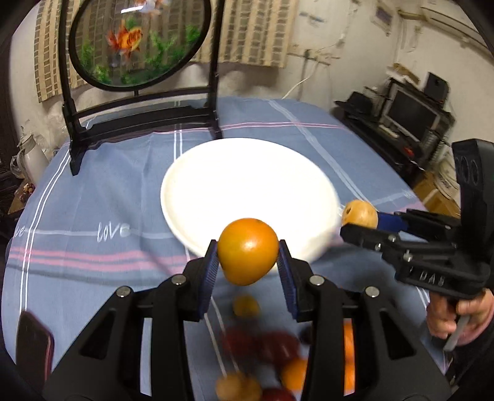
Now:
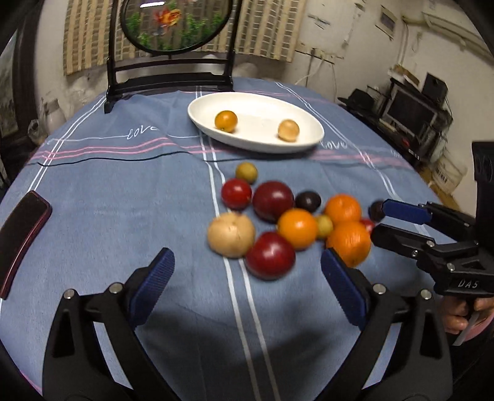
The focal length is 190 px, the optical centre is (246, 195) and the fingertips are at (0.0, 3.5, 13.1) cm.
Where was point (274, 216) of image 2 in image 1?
[278, 365]
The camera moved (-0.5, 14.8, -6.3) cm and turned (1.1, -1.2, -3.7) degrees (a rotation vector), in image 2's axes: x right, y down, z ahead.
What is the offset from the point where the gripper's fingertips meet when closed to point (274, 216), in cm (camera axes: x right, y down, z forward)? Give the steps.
Same point in image 1: (278, 365)
Lens distortion: too large to triangulate
Depth by eye ≈ 18.2 cm
Right of the camera = (x - centre x) * depth / focal length = (274 - 246) * 18.2 / 190 = 2.7 cm
Down from the camera = (y - centre y) * depth / focal length = (216 - 195) * 18.2 / 190 = 2.0 cm
Offset = (right, down, depth) - fingertips = (2.7, 2.0, 18.2) - (0.0, 3.5, 13.1) = (2.7, -1.5, 5.1) cm
Would the fingertips close on that exact spot? no
